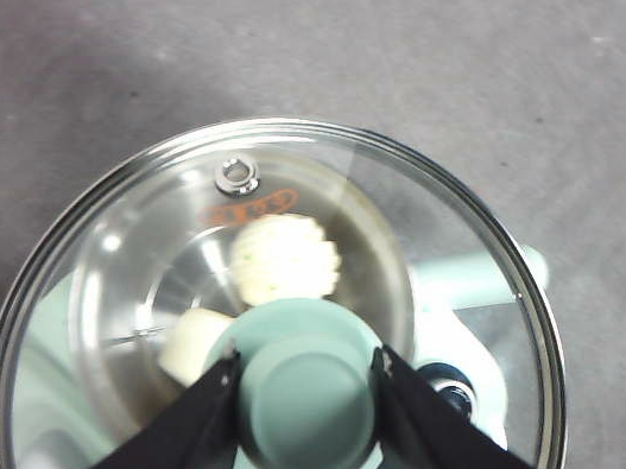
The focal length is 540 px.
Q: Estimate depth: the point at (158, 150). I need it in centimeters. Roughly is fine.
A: 17 cm
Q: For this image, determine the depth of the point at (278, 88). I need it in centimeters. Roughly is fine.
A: 42 cm
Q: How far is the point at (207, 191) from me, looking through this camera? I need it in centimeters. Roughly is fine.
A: 19 cm
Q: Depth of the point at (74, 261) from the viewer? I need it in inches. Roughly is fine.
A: 6 in
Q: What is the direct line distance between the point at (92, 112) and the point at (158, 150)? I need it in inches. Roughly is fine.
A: 10 in
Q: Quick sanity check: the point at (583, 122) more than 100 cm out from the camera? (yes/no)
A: No
